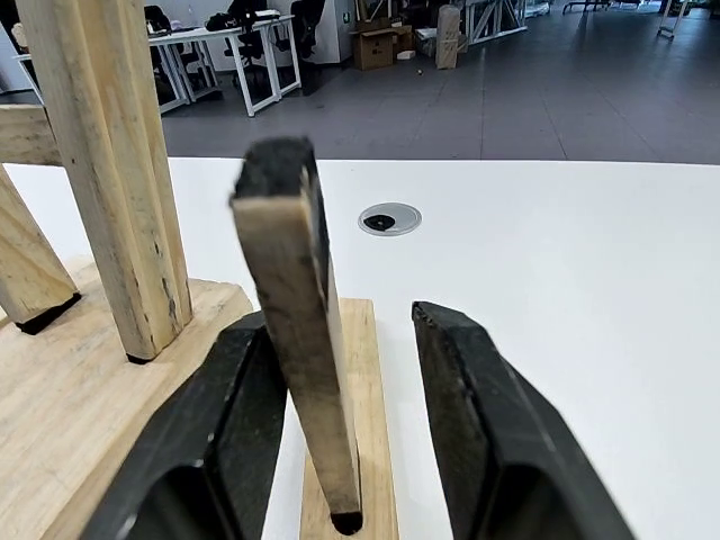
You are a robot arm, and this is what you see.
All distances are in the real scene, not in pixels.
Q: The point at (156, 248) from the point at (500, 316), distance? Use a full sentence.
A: From the point at (156, 248) to the point at (500, 316) it is 19.5 centimeters.
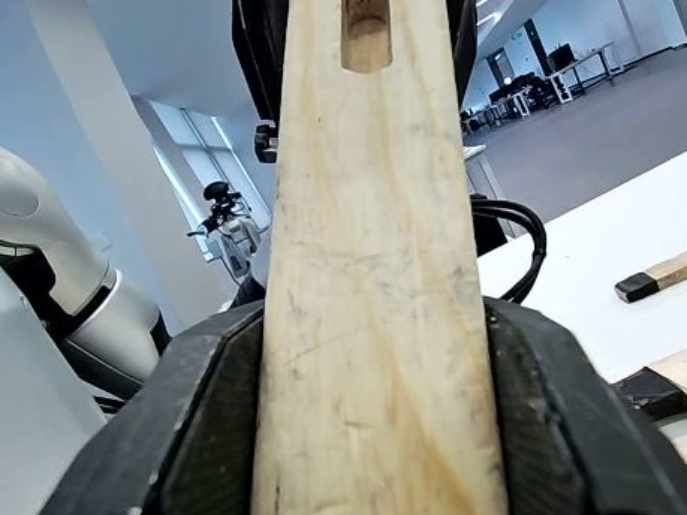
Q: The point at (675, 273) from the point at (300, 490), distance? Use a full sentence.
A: From the point at (675, 273) to the point at (300, 490) it is 38.2 centimeters.
